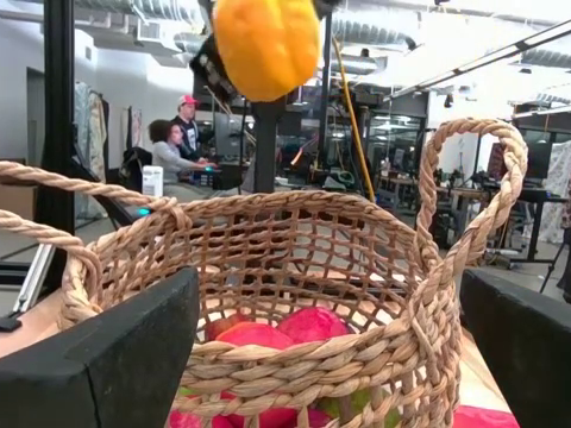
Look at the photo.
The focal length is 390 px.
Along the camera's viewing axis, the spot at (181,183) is 4.1 metres out.
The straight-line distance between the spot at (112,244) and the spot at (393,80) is 5.9 metres.
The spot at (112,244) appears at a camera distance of 0.3 metres.
